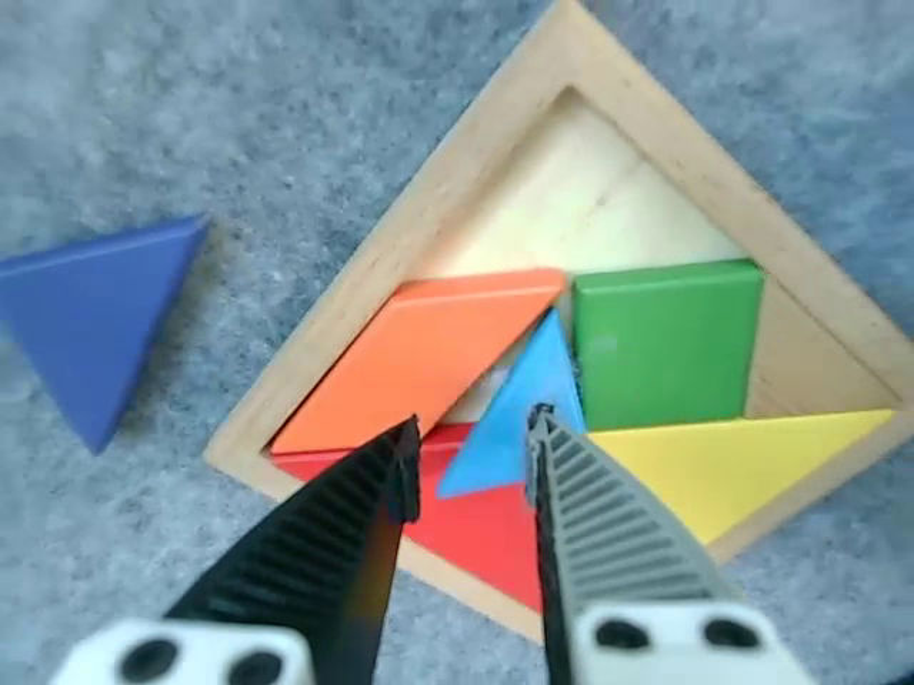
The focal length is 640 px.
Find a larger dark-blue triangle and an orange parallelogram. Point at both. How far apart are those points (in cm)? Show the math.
Larger dark-blue triangle: pixel (93, 321), depth ≈ 12.9 cm
Orange parallelogram: pixel (414, 357), depth ≈ 13.2 cm
Gap across the image ≈ 6.4 cm
Depth gap = 13.2 - 12.9 = 0.3 cm
Straight-line distance = √(gap across the image² + depth gap²) = √(6.4² + 0.3²) = 6.4 cm
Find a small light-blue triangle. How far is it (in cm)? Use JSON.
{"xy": [521, 393], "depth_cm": 13.6}
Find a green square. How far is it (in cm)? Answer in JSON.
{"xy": [664, 343], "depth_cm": 13.0}
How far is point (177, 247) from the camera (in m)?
0.121
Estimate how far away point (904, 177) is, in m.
0.123
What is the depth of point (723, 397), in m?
0.137
